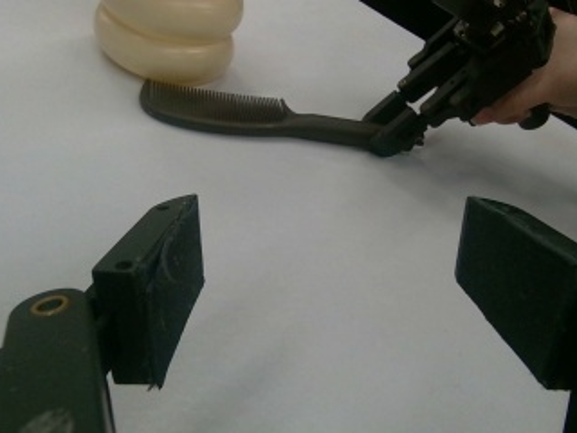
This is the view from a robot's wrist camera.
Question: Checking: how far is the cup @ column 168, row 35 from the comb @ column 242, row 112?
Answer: 6.9 cm.

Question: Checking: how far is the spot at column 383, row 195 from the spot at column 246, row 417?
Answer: 18.0 cm.

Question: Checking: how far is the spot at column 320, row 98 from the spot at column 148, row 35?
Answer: 15.3 cm.

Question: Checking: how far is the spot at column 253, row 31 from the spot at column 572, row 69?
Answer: 28.5 cm.

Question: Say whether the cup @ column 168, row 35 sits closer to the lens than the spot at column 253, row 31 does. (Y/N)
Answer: Y.

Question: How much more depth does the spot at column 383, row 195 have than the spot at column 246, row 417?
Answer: 12.9 cm.

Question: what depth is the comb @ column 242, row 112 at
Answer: 28.3 cm.

